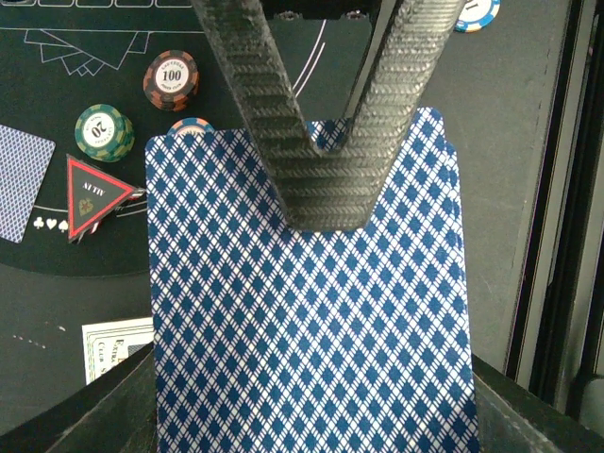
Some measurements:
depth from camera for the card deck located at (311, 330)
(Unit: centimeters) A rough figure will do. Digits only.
7
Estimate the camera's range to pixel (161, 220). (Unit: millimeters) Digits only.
74
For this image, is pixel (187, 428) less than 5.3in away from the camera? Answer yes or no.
Yes
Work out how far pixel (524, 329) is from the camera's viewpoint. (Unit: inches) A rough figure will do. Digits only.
10
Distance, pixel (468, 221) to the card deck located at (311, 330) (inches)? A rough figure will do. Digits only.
8
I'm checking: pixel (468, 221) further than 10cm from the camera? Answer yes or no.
Yes
